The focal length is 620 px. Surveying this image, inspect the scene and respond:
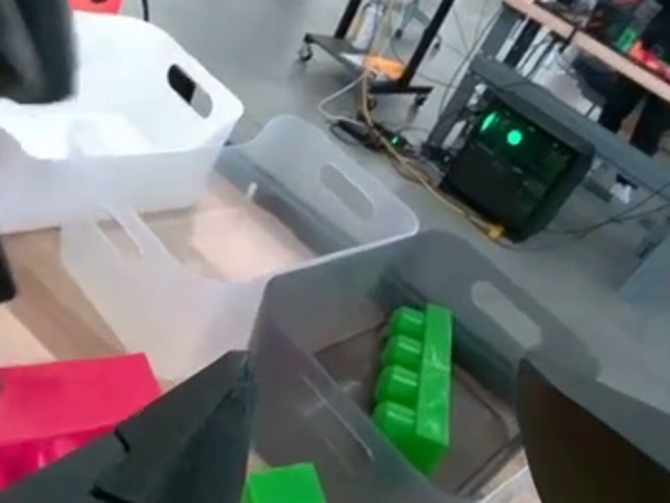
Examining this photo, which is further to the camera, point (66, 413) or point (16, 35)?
point (66, 413)

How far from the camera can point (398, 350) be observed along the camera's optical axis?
394 mm

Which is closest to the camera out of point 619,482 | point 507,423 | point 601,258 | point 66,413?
point 619,482

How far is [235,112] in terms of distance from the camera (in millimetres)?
444

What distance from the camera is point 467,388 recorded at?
0.438m

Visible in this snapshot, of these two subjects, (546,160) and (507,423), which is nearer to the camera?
(507,423)

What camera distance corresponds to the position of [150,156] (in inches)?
15.30

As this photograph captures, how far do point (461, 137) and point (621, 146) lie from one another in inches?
27.47

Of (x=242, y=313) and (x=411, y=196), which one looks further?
(x=411, y=196)

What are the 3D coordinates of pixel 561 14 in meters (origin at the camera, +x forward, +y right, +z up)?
(2.750, 0.984, 1.029)

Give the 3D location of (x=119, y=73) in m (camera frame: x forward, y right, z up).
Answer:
(0.482, -0.165, 0.136)

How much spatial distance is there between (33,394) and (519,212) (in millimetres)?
2768

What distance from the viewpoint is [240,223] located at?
473 mm

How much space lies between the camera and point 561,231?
3.203 meters

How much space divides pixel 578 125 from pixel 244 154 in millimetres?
2540

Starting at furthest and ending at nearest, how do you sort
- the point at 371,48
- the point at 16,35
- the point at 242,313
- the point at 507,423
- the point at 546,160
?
the point at 371,48, the point at 546,160, the point at 507,423, the point at 242,313, the point at 16,35

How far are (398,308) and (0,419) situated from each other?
0.889 ft

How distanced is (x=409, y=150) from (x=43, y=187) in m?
2.875

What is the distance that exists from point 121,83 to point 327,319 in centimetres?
25.3

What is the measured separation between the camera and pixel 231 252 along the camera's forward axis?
44.4 cm

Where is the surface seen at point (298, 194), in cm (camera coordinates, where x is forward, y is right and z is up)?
(48.0, -2.8, 4.3)

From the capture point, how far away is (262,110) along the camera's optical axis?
2.782 metres

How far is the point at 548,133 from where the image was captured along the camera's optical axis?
106.49 inches
